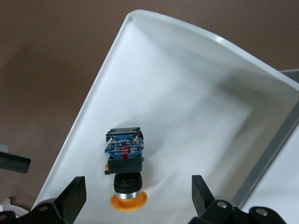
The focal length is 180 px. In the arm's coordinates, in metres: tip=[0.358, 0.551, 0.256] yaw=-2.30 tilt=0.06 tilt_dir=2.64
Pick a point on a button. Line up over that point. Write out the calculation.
Button: pixel (124, 161)
Spot straight below the gripper: (139, 172)
Error right in the picture: about -0.013 m
Error up in the picture: about 0.012 m
Picture right, in the arm's axes = (cos(yaw), sin(yaw)) = (cos(-2.30), sin(-2.30)) = (-0.666, -0.746)
Picture up, in the arm's axes = (-sin(yaw), cos(yaw)) = (0.746, -0.666)
Move = error right * picture right + error up * picture up = -0.013 * (-0.666, -0.746) + 0.012 * (0.746, -0.666) = (0.018, 0.002) m
New position = tip + move = (0.358, 0.551) + (0.018, 0.002) = (0.376, 0.553) m
Length of the move = sqrt(0.018^2 + 0.002^2) = 0.018 m
Lined up already (within 0.02 m)? 0.018 < 0.02, so yes
